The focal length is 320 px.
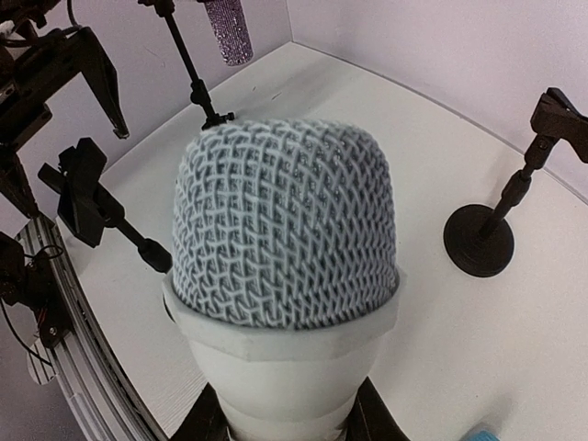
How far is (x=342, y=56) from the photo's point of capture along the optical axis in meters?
0.674

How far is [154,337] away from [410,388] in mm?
341

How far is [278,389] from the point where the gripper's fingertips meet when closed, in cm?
4.7

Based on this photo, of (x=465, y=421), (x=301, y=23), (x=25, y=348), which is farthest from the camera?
(x=301, y=23)

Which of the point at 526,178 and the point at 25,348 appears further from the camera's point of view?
the point at 25,348

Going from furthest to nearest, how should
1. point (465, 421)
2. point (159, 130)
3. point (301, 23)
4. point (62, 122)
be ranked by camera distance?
point (301, 23) > point (159, 130) > point (62, 122) > point (465, 421)

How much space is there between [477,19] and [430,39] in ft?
0.356

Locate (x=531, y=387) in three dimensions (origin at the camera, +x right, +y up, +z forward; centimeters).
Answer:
(31.0, -21.1, 27.9)

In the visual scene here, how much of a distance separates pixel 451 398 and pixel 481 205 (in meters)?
0.273

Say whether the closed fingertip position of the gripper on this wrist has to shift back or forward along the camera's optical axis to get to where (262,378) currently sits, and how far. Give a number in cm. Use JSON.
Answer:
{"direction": "back", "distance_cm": 4.2}

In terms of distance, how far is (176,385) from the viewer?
359mm

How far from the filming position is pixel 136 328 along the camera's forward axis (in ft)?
1.334

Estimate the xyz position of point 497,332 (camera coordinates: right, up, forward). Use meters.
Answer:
(0.269, -0.142, 0.326)

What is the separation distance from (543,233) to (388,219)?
1.603ft

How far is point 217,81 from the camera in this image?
0.678 meters

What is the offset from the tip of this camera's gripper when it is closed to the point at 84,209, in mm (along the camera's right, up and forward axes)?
(-128, 59, 78)

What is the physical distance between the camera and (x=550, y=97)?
0.192 meters

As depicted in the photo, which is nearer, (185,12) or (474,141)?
(474,141)

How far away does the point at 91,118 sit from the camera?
0.511 meters

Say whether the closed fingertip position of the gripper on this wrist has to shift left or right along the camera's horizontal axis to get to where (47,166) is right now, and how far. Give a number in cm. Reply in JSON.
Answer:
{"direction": "left", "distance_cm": 17.7}

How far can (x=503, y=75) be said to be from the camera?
41.2 cm

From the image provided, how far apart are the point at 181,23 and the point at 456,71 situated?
539 mm

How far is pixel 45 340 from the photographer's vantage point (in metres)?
0.392

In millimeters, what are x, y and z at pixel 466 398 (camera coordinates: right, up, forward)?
(214, -212, 296)

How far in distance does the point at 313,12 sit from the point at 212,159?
0.751 m

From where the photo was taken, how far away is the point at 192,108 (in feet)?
2.099

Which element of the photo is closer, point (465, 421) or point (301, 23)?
point (465, 421)
